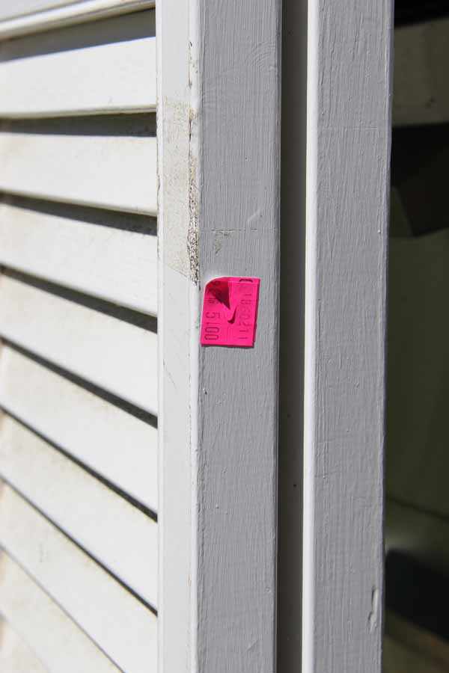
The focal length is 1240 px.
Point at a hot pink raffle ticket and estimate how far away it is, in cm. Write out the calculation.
Pixel: (230, 311)
Edge pixels: (221, 345), (239, 276)
Apparent size = √((239 - 221)² + (345 - 276)²) = 71 px
Physical size ≈ 2.7 cm
Depth = focal length · physical size / apparent size = 1240 · 2.7 / 71 = 47.2 cm
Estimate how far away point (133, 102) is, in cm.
52.7
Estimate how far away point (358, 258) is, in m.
0.481
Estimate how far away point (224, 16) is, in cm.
46.4
